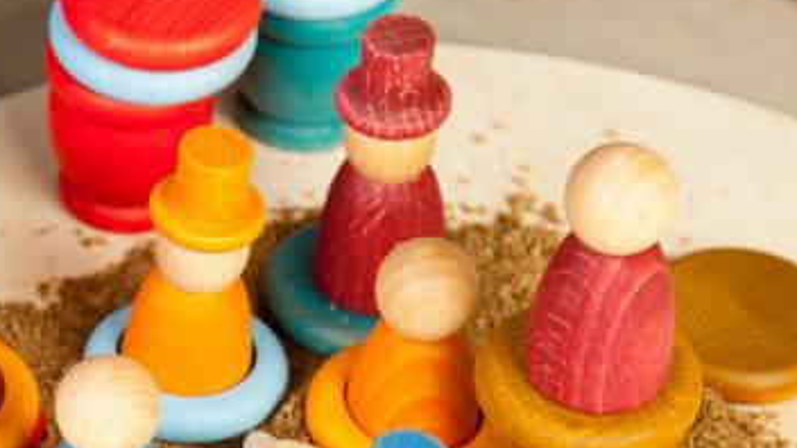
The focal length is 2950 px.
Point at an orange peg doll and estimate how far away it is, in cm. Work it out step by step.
Location: (202, 299)
Endpoints: (200, 442), (207, 125)
Apparent span = √((207 - 200)² + (442 - 125)²) = 317 px
Physical span ≈ 7.3 cm
Depth = focal length · physical span / apparent span = 2950 · 7.3 / 317 = 67.9 cm
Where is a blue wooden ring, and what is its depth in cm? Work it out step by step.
Location: (213, 406)
Endpoints: (84, 354), (279, 403)
Apparent span = √((279 - 84)² + (403 - 354)²) = 201 px
Physical span ≈ 4.7 cm
Depth = focal length · physical span / apparent span = 2950 · 4.7 / 201 = 69.0 cm
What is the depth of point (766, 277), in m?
0.730
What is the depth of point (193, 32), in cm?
70.7
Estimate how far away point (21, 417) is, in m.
0.686
